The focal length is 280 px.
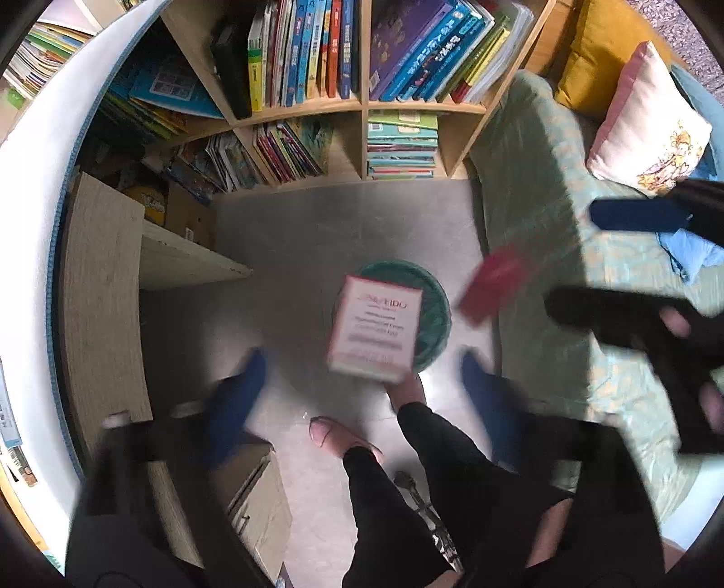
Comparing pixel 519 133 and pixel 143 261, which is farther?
pixel 519 133

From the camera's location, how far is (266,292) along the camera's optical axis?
2.747ft

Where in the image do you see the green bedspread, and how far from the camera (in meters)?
(543, 225), 0.512 meters

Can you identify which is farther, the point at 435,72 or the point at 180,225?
the point at 180,225

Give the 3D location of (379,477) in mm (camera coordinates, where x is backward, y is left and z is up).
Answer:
(-479, -34, -404)

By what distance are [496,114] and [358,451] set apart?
992mm

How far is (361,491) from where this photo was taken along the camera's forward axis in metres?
0.417

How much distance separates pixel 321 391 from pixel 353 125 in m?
0.905

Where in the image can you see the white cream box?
[375,334]

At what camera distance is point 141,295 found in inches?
32.00

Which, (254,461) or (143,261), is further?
(254,461)

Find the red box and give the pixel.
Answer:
(490, 289)

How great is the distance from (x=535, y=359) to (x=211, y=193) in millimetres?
1103

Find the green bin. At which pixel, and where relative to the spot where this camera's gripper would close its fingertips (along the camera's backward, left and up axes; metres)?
[436, 316], offset (-0.462, -0.162, -0.037)

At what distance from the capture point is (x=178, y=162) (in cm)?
59.3

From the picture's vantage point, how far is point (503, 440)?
2.59 inches

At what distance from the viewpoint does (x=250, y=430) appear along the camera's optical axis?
0.786 metres

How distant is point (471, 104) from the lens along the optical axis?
49.2cm

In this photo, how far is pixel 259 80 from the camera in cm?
39.2

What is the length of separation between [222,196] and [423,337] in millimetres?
805

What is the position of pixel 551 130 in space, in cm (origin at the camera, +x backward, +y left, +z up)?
(-42.2, -39.9, 32.6)
